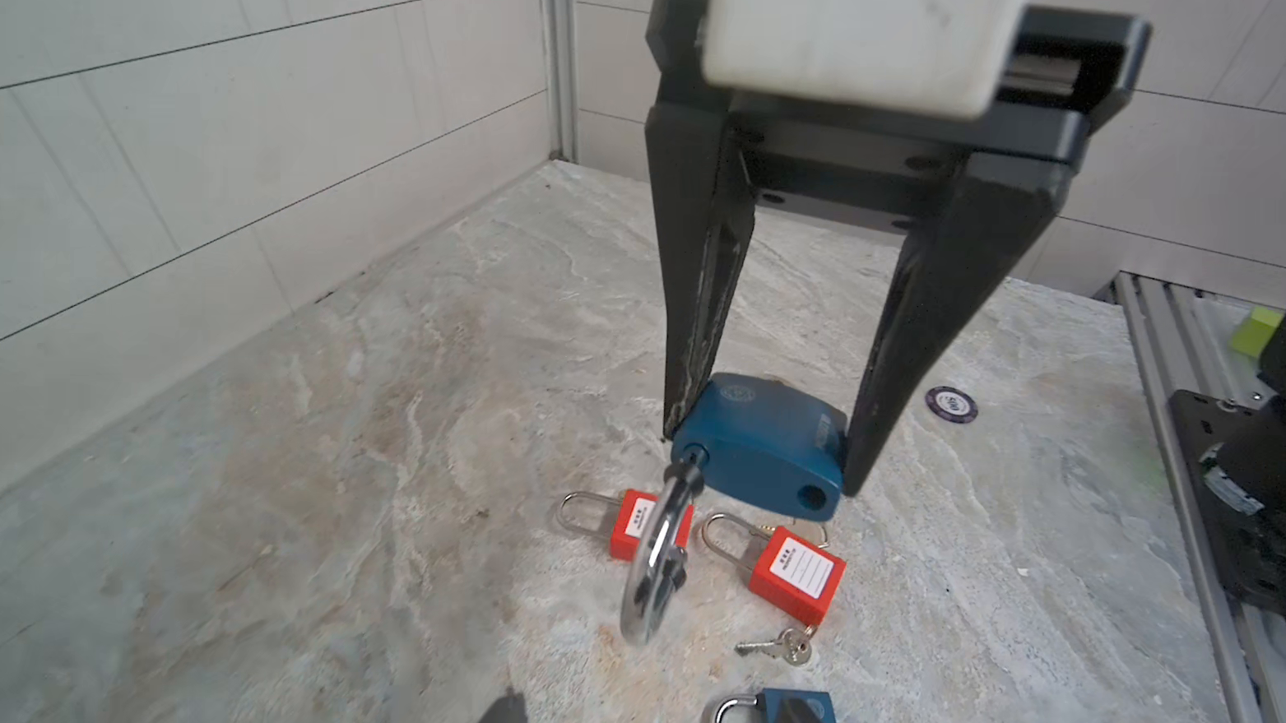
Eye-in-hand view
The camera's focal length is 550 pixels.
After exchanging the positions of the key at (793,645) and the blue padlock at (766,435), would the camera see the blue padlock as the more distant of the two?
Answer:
Yes.
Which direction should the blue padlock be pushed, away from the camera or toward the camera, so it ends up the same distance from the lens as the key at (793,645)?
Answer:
Away from the camera.
